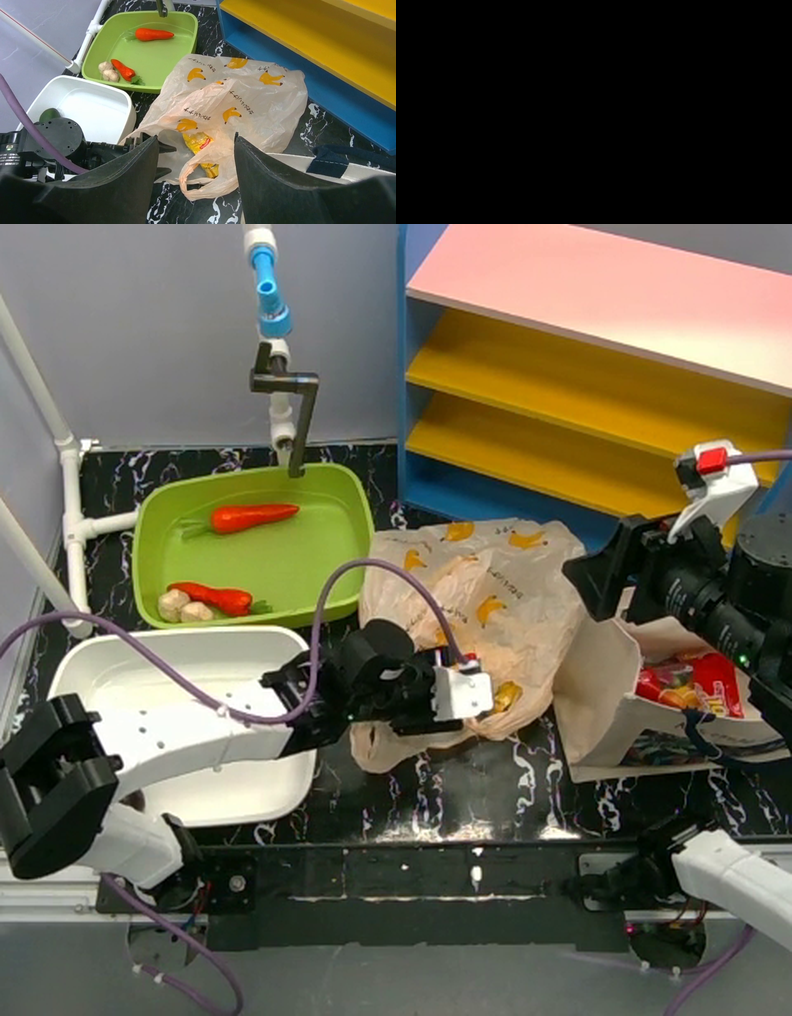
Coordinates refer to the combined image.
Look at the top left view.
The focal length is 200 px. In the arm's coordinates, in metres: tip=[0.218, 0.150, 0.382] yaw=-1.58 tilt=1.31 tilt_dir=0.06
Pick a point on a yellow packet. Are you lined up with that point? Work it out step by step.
Yellow packet: at (200, 142)
Spot straight below the gripper: (229, 179)
Gap right in the image ≈ -0.073 m
Gap up in the image ≈ 0.099 m
Image right, in the arm's axes = (cos(yaw), sin(yaw)) = (cos(-1.58), sin(-1.58)) = (-0.009, -1.000)
Image up, in the arm's axes = (-sin(yaw), cos(yaw)) = (1.000, -0.009)
Move = gap right × image right + gap up × image up = -0.073 × (-0.009, -1.000) + 0.099 × (1.000, -0.009) = (0.100, 0.072) m
New position = tip + move = (0.218, 0.150) + (0.100, 0.072) = (0.318, 0.222) m
Length of the move = √(0.100² + 0.072²) = 0.123 m
Lined up (within 0.02 m)? 0.123 ≥ 0.02, so no
